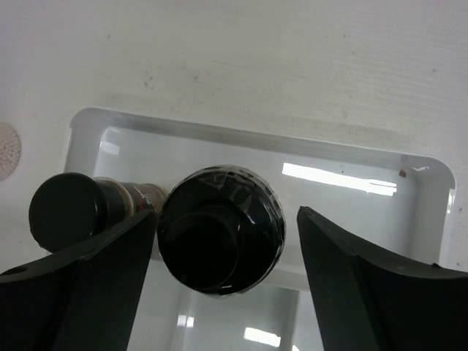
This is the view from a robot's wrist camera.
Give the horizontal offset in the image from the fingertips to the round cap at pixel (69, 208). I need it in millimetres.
left: 74 millimetres
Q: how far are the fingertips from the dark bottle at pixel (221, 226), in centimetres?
around 5.8 centimetres
